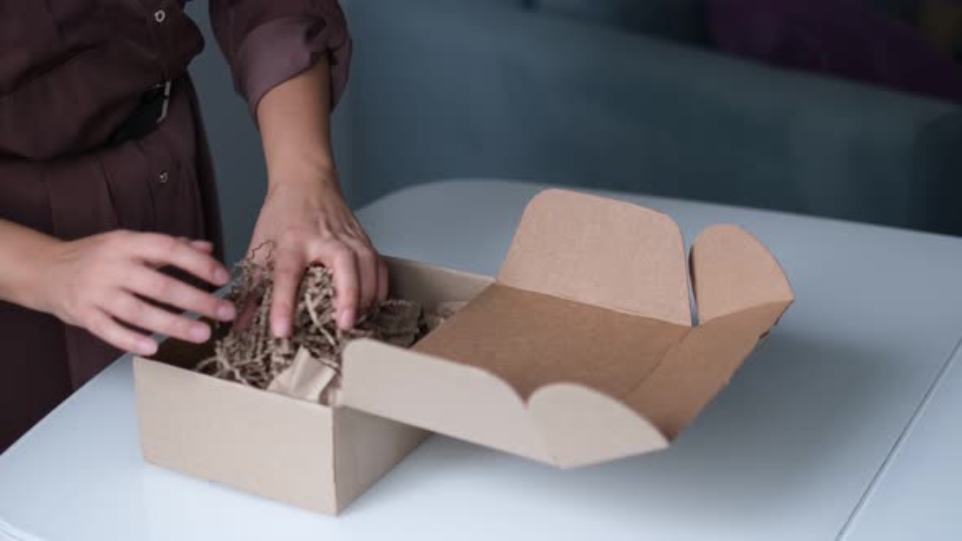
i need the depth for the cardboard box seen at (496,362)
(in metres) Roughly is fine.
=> 1.6
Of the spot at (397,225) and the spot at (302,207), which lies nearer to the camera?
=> spot at (302,207)
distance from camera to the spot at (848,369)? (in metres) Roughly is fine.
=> 1.7
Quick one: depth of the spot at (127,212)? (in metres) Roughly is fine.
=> 1.9
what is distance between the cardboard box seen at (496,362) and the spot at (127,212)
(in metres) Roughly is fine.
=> 0.5
